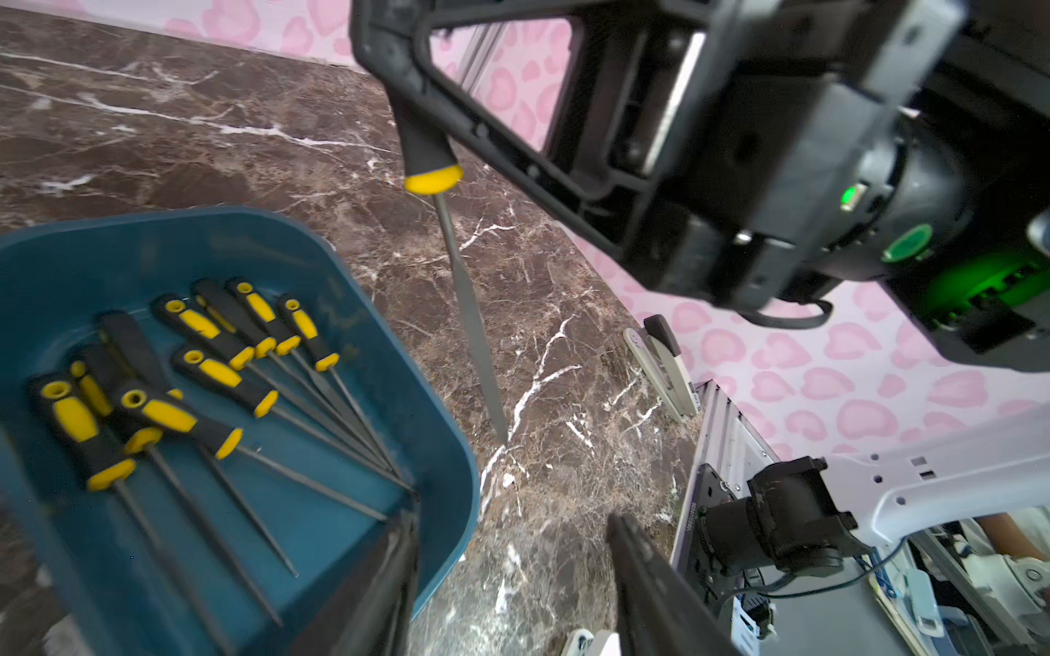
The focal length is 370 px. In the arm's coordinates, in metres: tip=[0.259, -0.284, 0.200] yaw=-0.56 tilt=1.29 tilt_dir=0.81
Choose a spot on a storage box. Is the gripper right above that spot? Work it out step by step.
Storage box: at (85, 244)
Spot straight below the gripper: (322, 622)
Gap right in the image ≈ -0.176 m
Gap up in the image ≈ 0.129 m
Image right, in the arm's axes = (cos(yaw), sin(yaw)) = (cos(-0.56), sin(-0.56)) = (0.847, -0.531)
Image up, in the arm's axes = (-sin(yaw), cos(yaw)) = (0.531, 0.847)
Move = gap right * image right + gap up * image up = -0.176 * (0.847, -0.531) + 0.129 * (0.531, 0.847) = (-0.081, 0.203) m
Goal = tip + move = (0.259, -0.284) + (-0.081, 0.203) = (0.178, -0.081) m
Distance to move = sqrt((-0.081)^2 + 0.203^2) = 0.219 m
Lined up (within 0.02 m)? 0.219 >= 0.02, so no
